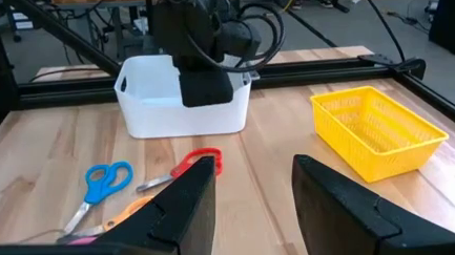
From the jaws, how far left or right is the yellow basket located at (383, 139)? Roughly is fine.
Right by 21 centimetres.
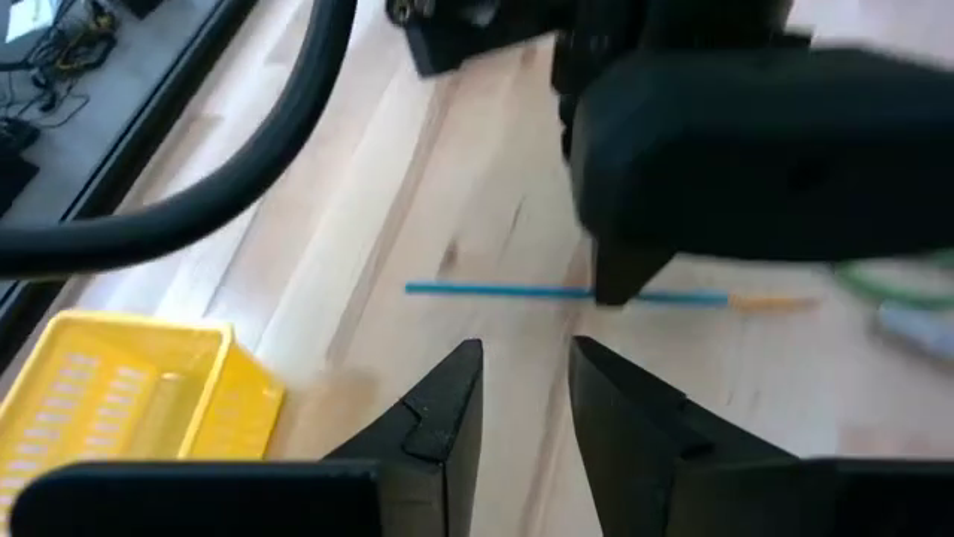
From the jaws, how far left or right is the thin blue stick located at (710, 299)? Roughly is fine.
Right by 9 centimetres.
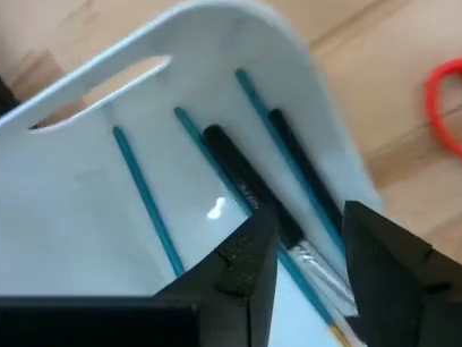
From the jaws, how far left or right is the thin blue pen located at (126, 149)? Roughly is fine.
Left by 9 centimetres.
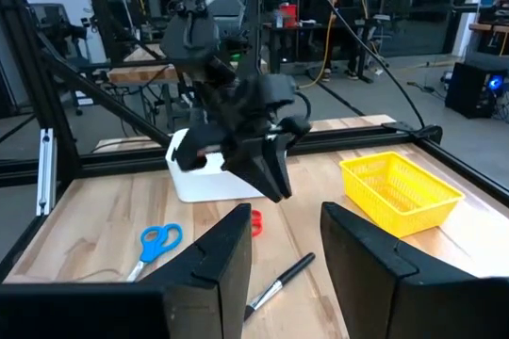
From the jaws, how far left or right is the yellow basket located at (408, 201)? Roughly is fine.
Right by 22 centimetres.
